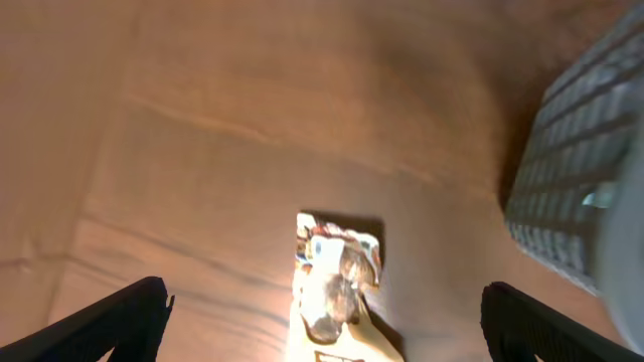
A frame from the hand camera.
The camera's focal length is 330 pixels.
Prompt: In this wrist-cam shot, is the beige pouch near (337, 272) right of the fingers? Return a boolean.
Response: True

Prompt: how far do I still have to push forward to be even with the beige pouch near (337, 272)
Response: The approach-axis offset between the TCP and the beige pouch near (337, 272) is 24.4 centimeters.

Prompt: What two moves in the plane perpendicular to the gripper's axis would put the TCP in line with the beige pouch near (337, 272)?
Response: Aligning the claw with the beige pouch near (337, 272) in gripper coordinates takes 1.6 centimeters to the right and 20.7 centimeters down.

